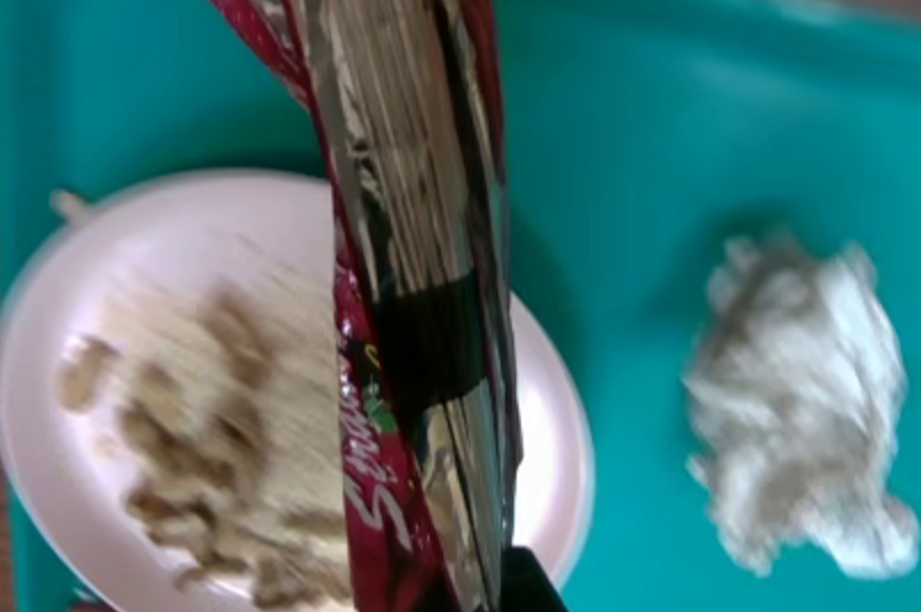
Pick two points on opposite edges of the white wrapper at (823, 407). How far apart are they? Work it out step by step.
True span ≈ 5.0 cm
Edges: (690, 415), (898, 404)
Apparent span = √((898 − 690)² + (415 − 404)²) = 208 px
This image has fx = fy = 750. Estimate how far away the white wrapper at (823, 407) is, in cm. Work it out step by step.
Distance from the camera = focal length × true span / apparent span = 750 × 5.0 / 208 = 18.0 cm
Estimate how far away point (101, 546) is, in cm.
25.5
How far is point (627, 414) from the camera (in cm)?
23.8
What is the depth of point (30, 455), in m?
0.242
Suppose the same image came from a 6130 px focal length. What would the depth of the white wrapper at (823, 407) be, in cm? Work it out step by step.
Distance from the camera = focal length × true span / apparent span = 6130 × 5.0 / 208 = 147.4 cm
